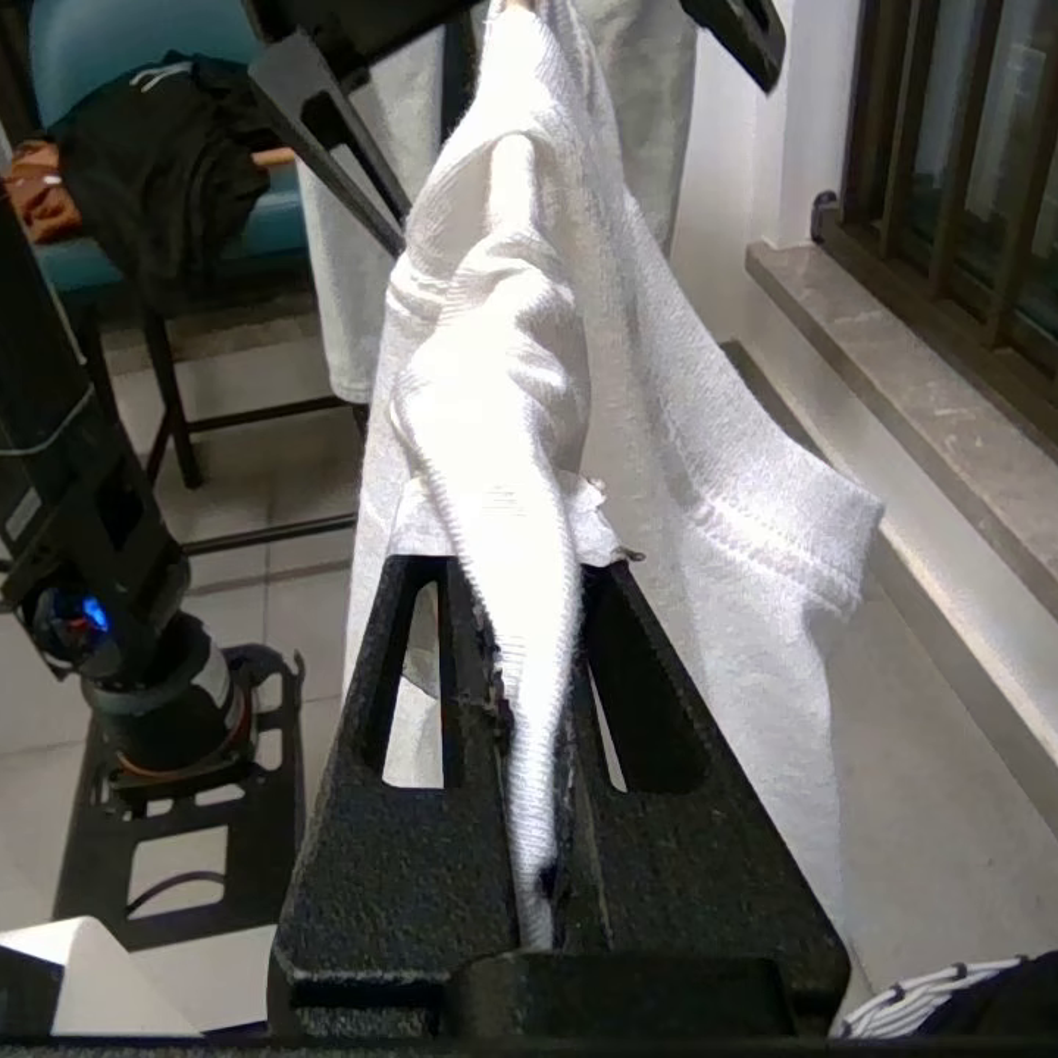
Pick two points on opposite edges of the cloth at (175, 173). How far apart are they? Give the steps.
Actual size ~ 22.3 cm
Edges: (127, 74), (218, 259)
Apparent size = sqrt((218 - 127)**2 + (259 - 74)**2) = 206 px
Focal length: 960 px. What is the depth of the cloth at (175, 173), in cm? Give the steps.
Distance from the camera = focal length * actual size / apparent size = 960 * 22.3 / 206 = 103.9 cm
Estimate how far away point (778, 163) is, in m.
1.37
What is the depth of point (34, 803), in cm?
120.9
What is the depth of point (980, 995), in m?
0.54
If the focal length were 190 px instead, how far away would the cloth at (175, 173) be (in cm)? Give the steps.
Distance from the camera = focal length * actual size / apparent size = 190 * 22.3 / 206 = 20.6 cm
